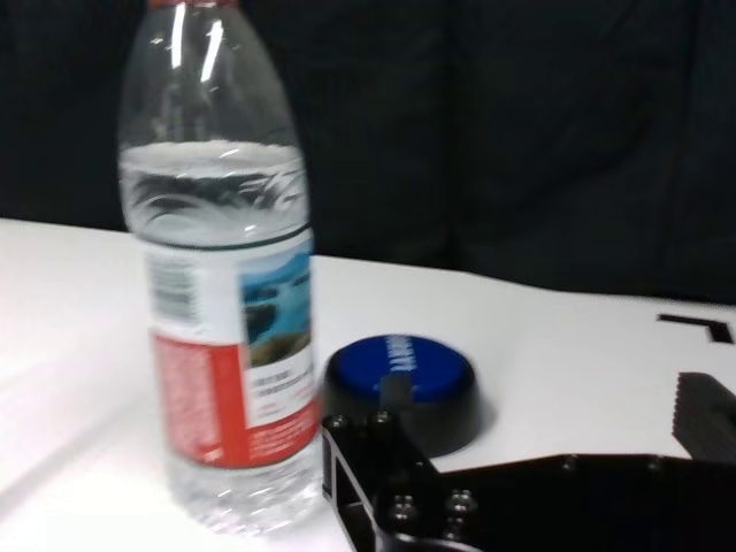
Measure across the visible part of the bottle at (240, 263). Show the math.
Actual size ≈ 5.6 cm
Opposite edges: (147, 271), (309, 258)
Apparent size = √((309 - 147)² + (271 - 258)²) = 163 px
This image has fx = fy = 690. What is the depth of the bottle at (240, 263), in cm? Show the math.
Distance = focal length × actual size / apparent size = 690 × 5.6 / 163 = 23.7 cm
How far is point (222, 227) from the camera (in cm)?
22.9
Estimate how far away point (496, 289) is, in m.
0.557
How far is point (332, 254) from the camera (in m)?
0.634
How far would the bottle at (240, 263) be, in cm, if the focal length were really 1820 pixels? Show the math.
Distance = focal length × actual size / apparent size = 1820 × 5.6 / 163 = 62.5 cm
